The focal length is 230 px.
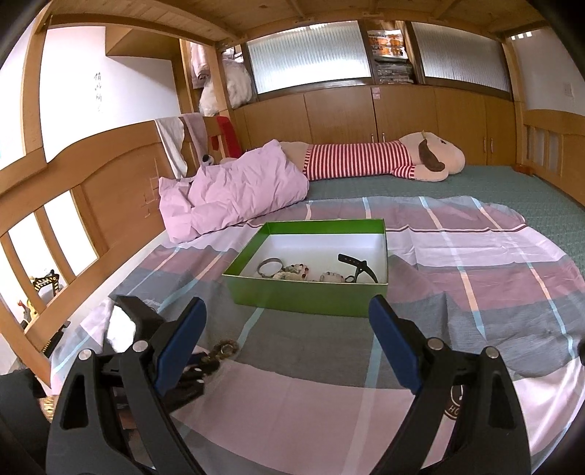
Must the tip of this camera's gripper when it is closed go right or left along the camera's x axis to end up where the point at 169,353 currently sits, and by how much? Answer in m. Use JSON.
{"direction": "left", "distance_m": 0.047}

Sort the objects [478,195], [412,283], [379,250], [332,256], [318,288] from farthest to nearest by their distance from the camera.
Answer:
[478,195] > [332,256] > [379,250] > [412,283] > [318,288]

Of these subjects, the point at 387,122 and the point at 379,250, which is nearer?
the point at 379,250

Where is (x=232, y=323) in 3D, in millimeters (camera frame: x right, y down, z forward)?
(-100, 149, 366)

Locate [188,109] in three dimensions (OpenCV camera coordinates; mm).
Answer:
(-1247, -1599, 2259)

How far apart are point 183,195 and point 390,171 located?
879mm

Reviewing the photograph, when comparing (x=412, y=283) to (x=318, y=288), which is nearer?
(x=318, y=288)

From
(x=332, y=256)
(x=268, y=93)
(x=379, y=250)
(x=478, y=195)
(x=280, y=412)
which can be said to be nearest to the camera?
(x=280, y=412)

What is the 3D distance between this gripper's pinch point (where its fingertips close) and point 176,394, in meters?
0.175

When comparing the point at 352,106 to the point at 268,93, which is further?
the point at 268,93

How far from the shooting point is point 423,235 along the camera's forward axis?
48.2 centimetres

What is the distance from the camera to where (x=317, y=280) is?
427 mm

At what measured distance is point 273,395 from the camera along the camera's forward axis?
0.779 ft

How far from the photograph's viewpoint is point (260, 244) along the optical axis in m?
0.512

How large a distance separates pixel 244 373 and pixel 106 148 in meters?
0.732

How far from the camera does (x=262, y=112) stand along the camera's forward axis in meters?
1.187

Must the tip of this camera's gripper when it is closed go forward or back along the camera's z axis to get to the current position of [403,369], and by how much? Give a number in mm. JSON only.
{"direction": "back", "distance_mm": 59}

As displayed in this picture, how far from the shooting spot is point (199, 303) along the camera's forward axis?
0.339 ft

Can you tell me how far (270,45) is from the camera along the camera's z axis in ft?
3.298

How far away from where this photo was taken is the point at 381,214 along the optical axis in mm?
619

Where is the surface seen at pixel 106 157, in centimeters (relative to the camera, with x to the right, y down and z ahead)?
(-57.5, -25.4, 49.9)

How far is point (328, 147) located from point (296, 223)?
0.701 m

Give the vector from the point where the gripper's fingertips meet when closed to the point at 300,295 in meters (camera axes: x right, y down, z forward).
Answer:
(0.016, 0.052, 0.210)

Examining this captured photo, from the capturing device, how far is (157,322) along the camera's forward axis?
0.167 metres

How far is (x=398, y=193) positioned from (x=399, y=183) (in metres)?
0.126

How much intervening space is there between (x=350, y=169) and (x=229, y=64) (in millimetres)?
1025

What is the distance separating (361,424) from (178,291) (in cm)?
43.4
